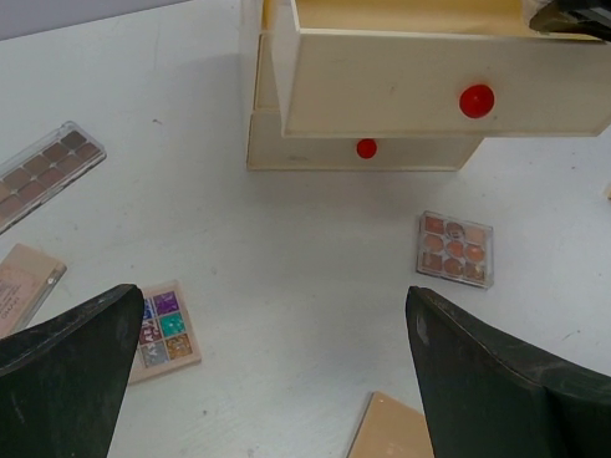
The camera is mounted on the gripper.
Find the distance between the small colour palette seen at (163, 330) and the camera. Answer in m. Close to 0.385 m.
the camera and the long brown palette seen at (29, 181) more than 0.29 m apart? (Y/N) Y
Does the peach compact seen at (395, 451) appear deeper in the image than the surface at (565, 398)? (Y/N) Y
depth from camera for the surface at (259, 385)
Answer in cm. Maybe 37.9 cm.
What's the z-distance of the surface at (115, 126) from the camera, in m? 0.486 m from the camera.
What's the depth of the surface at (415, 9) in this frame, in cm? 38.3 cm or so.
